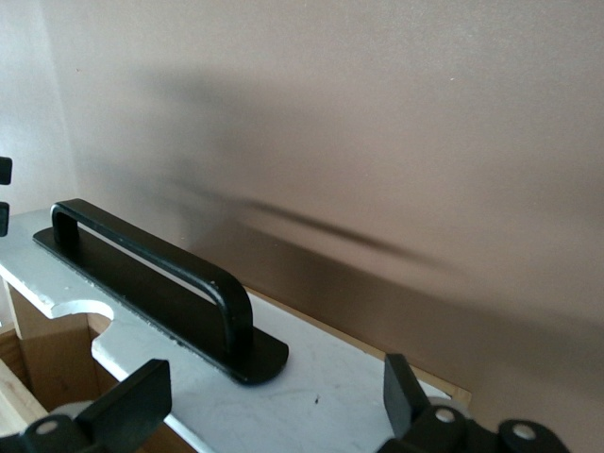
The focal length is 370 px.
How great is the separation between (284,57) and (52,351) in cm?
32.3

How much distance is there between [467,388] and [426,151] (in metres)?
0.178

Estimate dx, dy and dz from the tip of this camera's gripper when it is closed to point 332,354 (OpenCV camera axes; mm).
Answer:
(24, -1, 5)

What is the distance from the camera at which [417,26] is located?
0.717ft

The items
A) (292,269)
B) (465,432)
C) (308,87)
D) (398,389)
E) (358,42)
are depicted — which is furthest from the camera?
(292,269)

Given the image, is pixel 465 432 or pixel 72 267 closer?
pixel 465 432

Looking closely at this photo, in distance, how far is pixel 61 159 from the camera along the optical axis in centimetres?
54.8

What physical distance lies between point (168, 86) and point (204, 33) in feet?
0.237

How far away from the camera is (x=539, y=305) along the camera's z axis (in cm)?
22.6

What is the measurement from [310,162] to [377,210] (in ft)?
0.218

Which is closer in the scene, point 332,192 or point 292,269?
point 332,192

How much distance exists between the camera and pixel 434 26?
21.4 cm

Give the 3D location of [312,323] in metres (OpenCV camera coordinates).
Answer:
(0.008, 0.087, 0.332)

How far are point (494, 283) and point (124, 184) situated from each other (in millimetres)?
431

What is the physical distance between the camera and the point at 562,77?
18.7 centimetres

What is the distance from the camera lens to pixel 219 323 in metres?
0.173

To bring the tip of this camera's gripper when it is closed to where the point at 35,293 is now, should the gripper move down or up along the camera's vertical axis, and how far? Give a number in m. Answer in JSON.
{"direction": "up", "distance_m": 0.025}

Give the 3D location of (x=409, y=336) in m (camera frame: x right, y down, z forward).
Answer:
(0.082, 0.085, 0.287)

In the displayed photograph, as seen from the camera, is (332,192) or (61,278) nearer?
(61,278)

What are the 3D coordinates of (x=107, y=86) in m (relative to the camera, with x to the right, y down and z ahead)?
(-0.231, -0.166, 0.423)

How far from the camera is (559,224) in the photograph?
0.680 ft

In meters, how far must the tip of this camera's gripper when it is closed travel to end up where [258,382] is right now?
0.019

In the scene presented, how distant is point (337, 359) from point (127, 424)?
0.288 ft

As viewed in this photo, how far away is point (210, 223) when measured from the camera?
15.17 inches

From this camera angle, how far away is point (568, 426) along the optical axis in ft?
0.780

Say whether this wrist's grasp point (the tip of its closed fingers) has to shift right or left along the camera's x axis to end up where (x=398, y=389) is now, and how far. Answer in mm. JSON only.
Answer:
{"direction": "right", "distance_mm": 43}

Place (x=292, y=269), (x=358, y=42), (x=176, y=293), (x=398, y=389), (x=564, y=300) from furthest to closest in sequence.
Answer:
(x=292, y=269) > (x=358, y=42) > (x=564, y=300) > (x=176, y=293) > (x=398, y=389)
